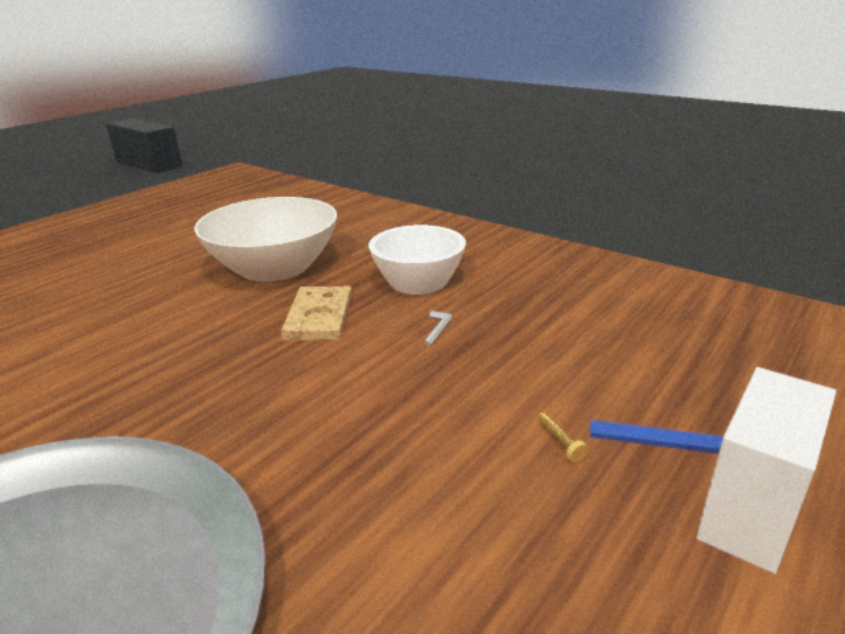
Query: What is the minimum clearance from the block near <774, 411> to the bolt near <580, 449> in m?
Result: 0.062 m
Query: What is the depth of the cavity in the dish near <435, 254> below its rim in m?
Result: 0.030 m
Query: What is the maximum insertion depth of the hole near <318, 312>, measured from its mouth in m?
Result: 0.005 m
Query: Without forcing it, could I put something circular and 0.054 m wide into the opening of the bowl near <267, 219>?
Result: Yep
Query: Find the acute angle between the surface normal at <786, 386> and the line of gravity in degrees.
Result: 0 deg
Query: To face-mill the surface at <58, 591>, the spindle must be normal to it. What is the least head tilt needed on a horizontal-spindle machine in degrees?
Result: 90 deg
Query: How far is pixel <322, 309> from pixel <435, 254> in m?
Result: 0.118 m
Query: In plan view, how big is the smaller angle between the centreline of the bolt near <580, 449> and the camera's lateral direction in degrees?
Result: 65 deg
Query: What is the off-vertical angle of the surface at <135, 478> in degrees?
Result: 68 deg
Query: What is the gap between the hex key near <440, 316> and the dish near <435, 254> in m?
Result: 0.031 m
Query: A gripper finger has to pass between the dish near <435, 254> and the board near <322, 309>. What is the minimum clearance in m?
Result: 0.027 m
